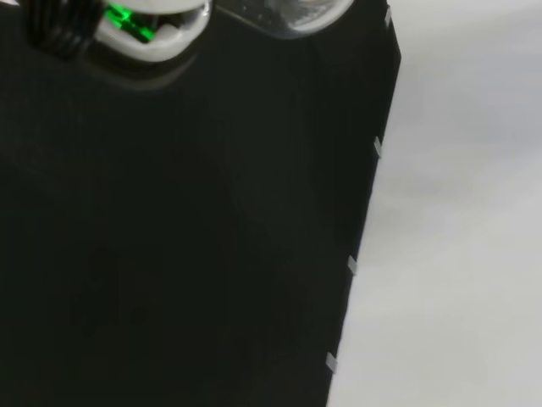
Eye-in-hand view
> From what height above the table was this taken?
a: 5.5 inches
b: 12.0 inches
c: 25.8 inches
b
